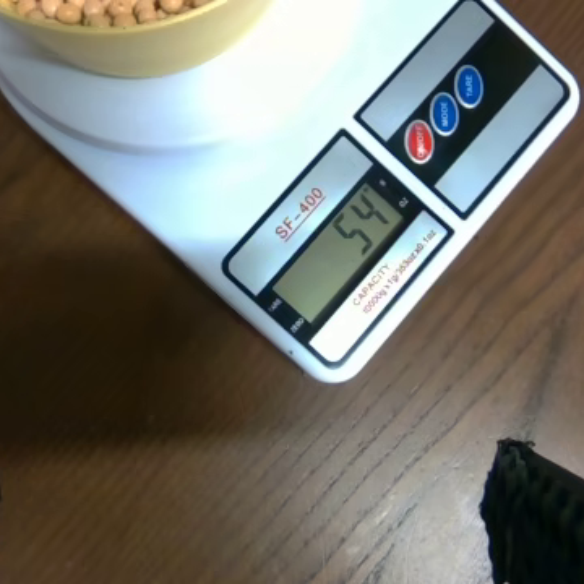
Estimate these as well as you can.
**Question:** wondering how long the display at [339, 252] is
Reply in plain English.
**Answer:** I make the display at [339, 252] about 2.0 inches.

**Question:** Do you know how wide the display at [339, 252] is? Reply in plain English.
**Answer:** Best guess: 0.7 inches.

**Question:** Estimate how far from the lens the scale at [313, 161] is. Reply in plain English.
**Answer:** I'd say 7.4 inches.

**Question:** Compare the display at [339, 252] with the bowl at [163, 47]: which one is closer to the camera? Reply in plain English.
**Answer:** The bowl sits closer.

